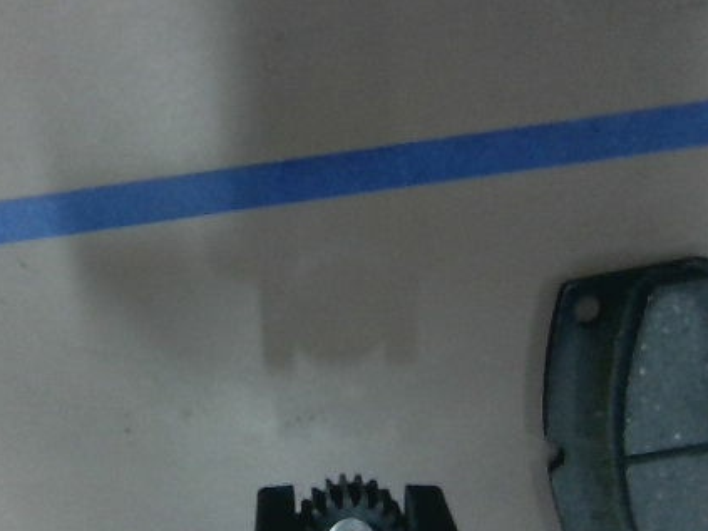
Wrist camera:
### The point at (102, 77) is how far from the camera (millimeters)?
I'd estimate 160mm.

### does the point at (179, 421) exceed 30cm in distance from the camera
No.

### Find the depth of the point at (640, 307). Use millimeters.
Around 181mm.

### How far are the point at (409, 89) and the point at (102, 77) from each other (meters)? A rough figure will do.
It comes to 0.07m.

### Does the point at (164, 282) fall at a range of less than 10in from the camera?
Yes.

